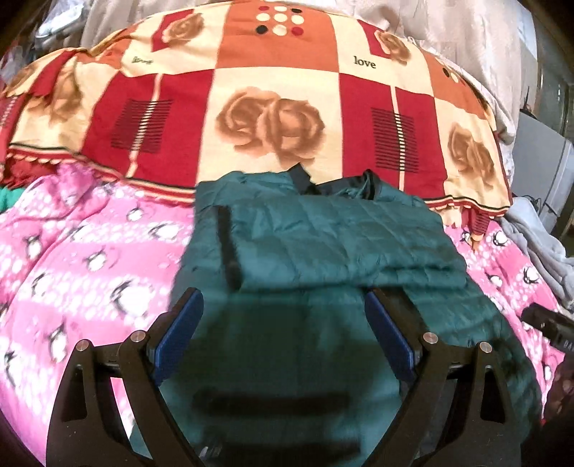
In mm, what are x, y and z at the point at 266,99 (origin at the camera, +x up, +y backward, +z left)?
(267, -374, 36)

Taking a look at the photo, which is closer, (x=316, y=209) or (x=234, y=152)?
(x=316, y=209)

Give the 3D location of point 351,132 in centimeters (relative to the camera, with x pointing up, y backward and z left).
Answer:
(20.6, -39.1, -13.2)

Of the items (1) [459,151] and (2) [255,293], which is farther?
(1) [459,151]

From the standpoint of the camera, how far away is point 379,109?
1.283ft

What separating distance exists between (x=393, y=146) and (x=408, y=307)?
0.34m

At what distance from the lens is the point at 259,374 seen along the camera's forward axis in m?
0.14

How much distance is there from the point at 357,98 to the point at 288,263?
1.294ft

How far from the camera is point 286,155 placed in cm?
38.8

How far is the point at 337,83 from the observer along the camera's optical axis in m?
0.38

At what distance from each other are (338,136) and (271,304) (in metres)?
0.34

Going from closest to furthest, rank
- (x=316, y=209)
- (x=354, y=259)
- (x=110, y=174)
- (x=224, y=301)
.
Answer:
1. (x=224, y=301)
2. (x=354, y=259)
3. (x=316, y=209)
4. (x=110, y=174)

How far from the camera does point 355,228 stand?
0.819ft

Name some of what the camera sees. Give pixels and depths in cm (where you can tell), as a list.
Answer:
- pink penguin-print blanket [89,258]
- dark green quilted jacket [322,234]: 23.4 cm

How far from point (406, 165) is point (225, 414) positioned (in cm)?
50.6

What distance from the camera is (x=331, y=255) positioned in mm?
209

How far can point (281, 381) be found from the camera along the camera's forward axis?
13.6 centimetres

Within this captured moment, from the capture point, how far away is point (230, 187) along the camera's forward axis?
1.051 feet
